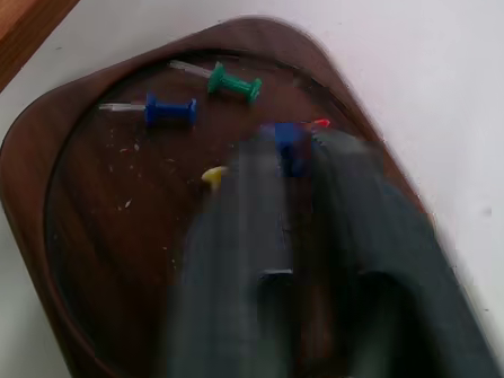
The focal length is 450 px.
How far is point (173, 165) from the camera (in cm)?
11.7
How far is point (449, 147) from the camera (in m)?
0.136
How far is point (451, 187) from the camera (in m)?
0.131
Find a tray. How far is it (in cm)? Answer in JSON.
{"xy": [116, 213], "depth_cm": 11.0}
